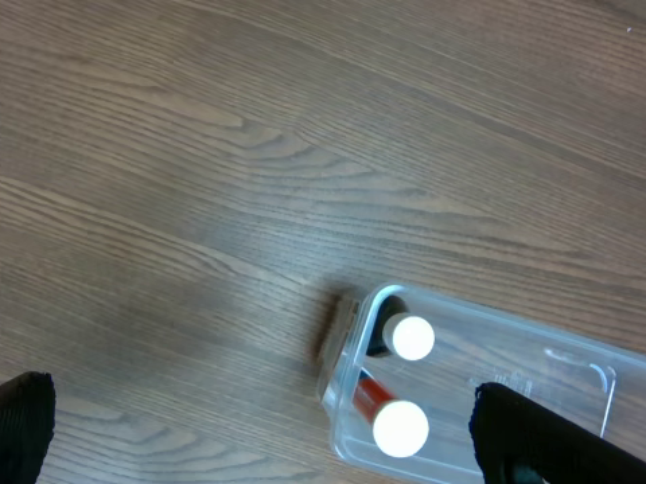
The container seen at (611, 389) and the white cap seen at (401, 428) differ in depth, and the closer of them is the white cap.
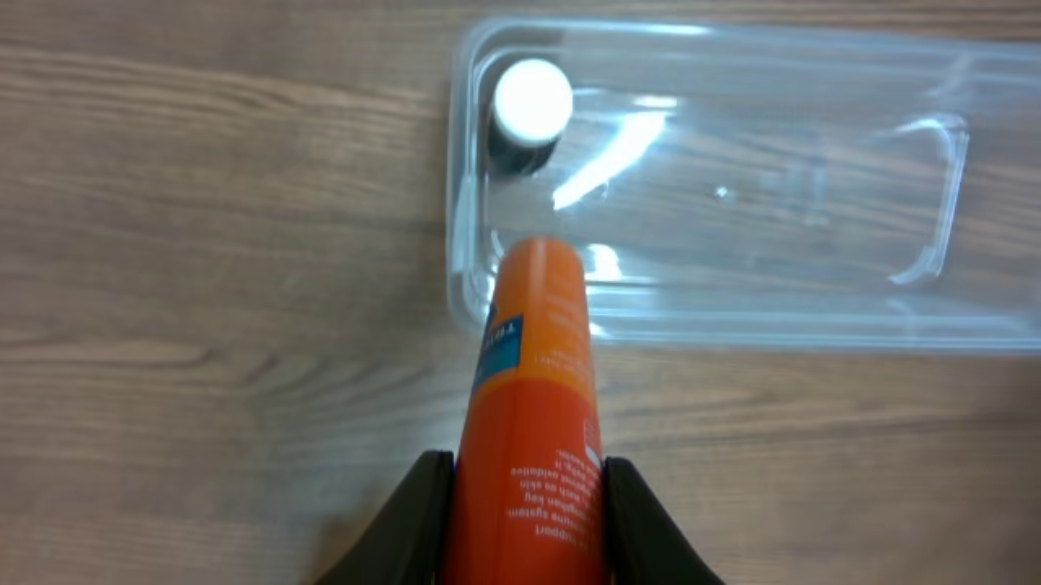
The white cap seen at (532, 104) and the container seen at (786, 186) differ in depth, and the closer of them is the white cap.
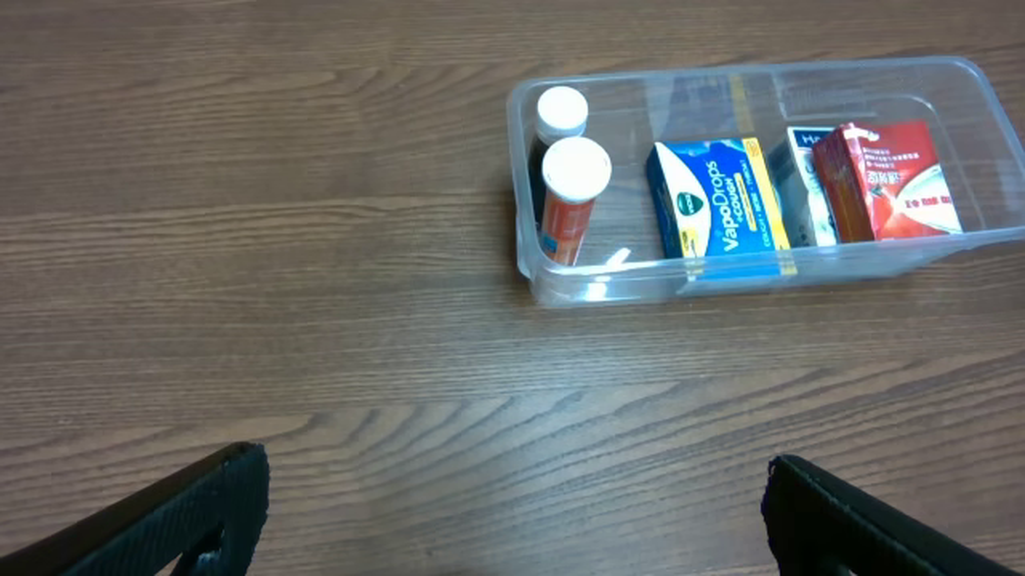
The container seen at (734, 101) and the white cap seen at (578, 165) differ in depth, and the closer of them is the white cap.
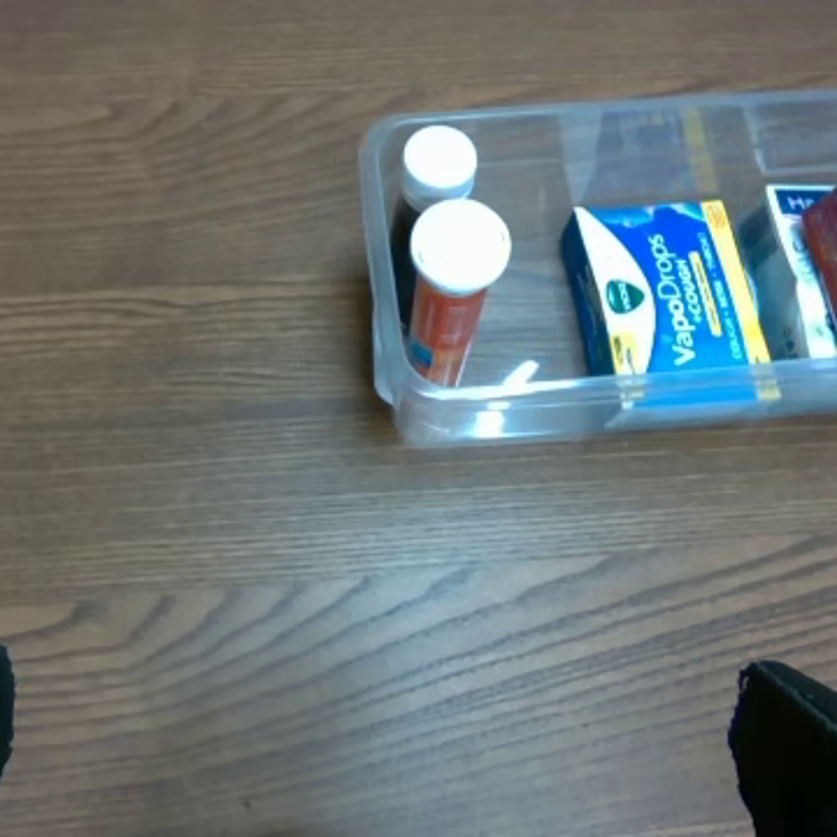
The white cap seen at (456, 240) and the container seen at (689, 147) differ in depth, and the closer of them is the white cap.
